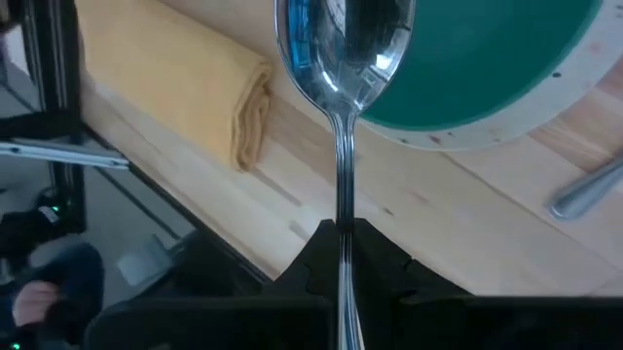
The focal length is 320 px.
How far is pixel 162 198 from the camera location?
1.523 ft

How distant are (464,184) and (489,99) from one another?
0.353ft

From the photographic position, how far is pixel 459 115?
0.561 feet

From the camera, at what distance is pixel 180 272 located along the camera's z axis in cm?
52.3

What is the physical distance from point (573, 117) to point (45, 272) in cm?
79.5

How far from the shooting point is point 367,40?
10.2 cm

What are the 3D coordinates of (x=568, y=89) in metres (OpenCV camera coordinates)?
(0.160, -0.054, 0.195)

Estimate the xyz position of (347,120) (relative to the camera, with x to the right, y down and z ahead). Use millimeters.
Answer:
(11, -19, 105)

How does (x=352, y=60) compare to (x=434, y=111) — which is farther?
(x=434, y=111)

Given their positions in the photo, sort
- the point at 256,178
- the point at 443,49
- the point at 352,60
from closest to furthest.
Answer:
1. the point at 352,60
2. the point at 443,49
3. the point at 256,178

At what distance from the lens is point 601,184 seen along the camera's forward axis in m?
0.213

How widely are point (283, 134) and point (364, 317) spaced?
254 mm

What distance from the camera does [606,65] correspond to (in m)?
0.183

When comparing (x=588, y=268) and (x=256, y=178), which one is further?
(x=256, y=178)

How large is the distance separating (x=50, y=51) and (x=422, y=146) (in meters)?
0.491

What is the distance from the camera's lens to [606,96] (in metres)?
0.193

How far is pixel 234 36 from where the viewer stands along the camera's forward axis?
0.300 m

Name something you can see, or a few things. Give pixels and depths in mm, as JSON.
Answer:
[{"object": "metal spoon", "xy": [346, 39], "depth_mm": 102}]
